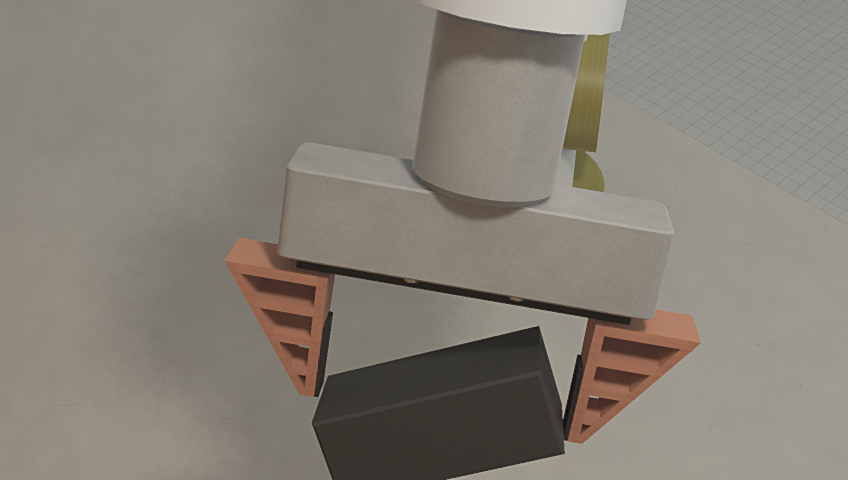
- Going by depth from the camera, is the surface at 682,453 the nearer one relative to the block located at 443,412?
(A) No
(B) Yes
- (A) No
- Say the depth of the surface at 569,438.
(A) 18.3 cm
(B) 8.5 cm
(C) 39.8 cm
- (C) 39.8 cm
- Please tell me the depth of the surface at 571,124 as seen from the camera.
(A) 149.2 cm
(B) 79.4 cm
(C) 280.3 cm
- (B) 79.4 cm
- Compute the depth of the surface at 165,107 in camera coordinates.
(A) 153.6 cm
(B) 100.8 cm
- (B) 100.8 cm
- How much more depth does the surface at 623,111 have than the surface at 568,175?
(A) 7.7 cm
(B) 44.4 cm
(C) 13.7 cm
(D) 24.7 cm
- (C) 13.7 cm
- Please tell me the depth of the surface at 612,104 as seen from the camera.
(A) 672.6 cm
(B) 100.6 cm
(C) 357.1 cm
(D) 189.6 cm
- (B) 100.6 cm
